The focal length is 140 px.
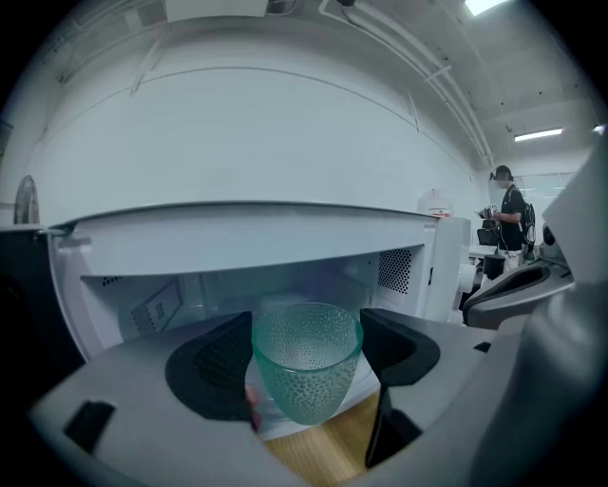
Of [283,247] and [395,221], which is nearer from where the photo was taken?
[283,247]

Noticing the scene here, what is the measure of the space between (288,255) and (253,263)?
17mm

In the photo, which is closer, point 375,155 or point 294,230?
point 294,230

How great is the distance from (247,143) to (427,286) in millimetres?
814

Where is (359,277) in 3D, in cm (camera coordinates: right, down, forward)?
(9.1, 5.9, 22.8)

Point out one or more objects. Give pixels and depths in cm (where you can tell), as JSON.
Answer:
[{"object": "white microwave", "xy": [257, 248], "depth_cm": 6.3}, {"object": "person", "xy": [509, 214]}, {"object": "pale green dimpled glass cup", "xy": [306, 368]}]

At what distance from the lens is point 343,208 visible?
7.8 centimetres

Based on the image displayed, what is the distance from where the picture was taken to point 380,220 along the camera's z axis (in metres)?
0.092

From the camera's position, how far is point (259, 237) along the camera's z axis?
0.206ft

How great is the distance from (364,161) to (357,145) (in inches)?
4.78

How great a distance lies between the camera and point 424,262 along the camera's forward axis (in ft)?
0.432

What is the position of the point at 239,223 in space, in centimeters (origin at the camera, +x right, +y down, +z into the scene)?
(-2.8, -0.8, 5.8)

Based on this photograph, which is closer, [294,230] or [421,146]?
[294,230]

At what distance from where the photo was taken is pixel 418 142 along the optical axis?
1159 mm

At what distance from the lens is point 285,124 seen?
65.1cm

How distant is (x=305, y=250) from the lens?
72 mm

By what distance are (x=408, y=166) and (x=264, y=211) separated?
152.4 cm

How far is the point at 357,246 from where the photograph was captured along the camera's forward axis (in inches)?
3.38
